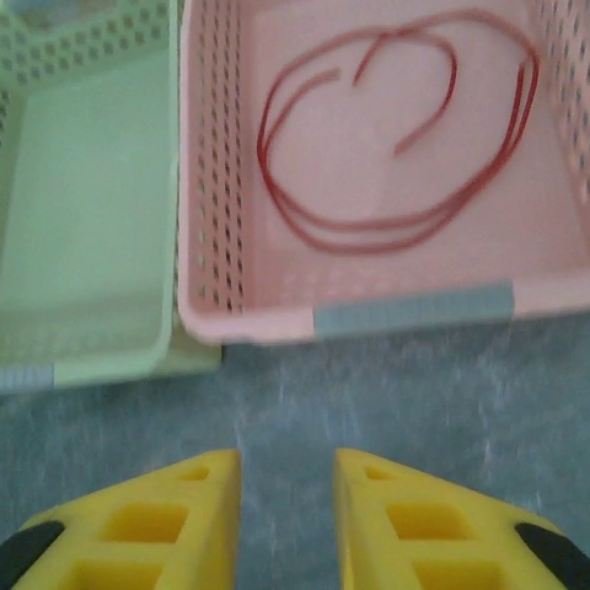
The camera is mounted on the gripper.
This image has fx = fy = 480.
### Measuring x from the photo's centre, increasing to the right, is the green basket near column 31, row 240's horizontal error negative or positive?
Negative.

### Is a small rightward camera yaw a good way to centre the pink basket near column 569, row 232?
Yes.

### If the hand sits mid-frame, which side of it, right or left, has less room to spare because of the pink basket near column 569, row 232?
Right.

